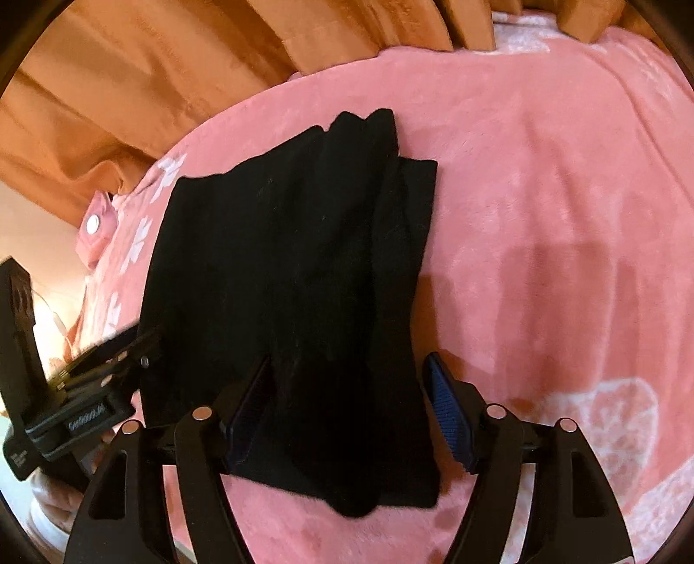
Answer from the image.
1. distance camera pixel (405, 510)
Report lengths in centimetres.
About 8.7cm
2. How far is the pink blanket near (564, 217) away from pixel (263, 73)? Report lengths in centimetres.
About 40.9cm
3. I need to know which is nearer the camera, pixel (144, 347) or pixel (263, 73).
Pixel (144, 347)
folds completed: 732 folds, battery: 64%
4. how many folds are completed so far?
732 folds
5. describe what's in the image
A black folded cloth lies on a pink patterned fabric between the gripper's fingers, with orange-brown draped fabric behind it.
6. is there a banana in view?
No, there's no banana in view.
7. Need depth of the pink blanket near (564, 217) from the camera. Report lengths in centimetres.
About 9.9cm
